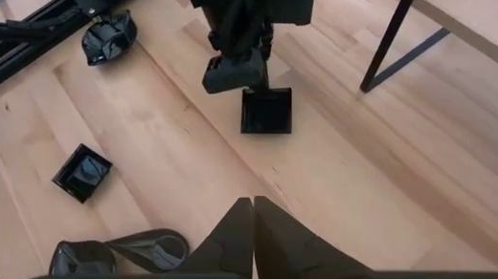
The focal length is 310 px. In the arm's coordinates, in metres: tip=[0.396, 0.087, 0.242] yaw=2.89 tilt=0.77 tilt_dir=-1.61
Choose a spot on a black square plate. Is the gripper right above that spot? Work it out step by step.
Black square plate: pixel (79, 177)
Spot straight below the gripper: (280, 260)
Gap right in the picture ≈ -0.250 m
Gap up in the picture ≈ 0.103 m
Picture right, in the arm's axes = (cos(yaw), sin(yaw)) = (cos(2.89), sin(2.89)) = (-0.969, 0.249)
Picture up, in the arm's axes = (-sin(yaw), cos(yaw)) = (-0.249, -0.969)
Move = gap right × picture right + gap up × picture up = -0.250 × (-0.969, 0.249) + 0.103 × (-0.249, -0.969) = (0.217, -0.162) m
New position = tip + move = (0.396, 0.087) + (0.217, -0.162) = (0.613, -0.075) m
Length of the move = √(0.217² + (-0.162)²) = 0.271 m
Lined up (within 0.02 m)? 0.271 ≥ 0.02, so no
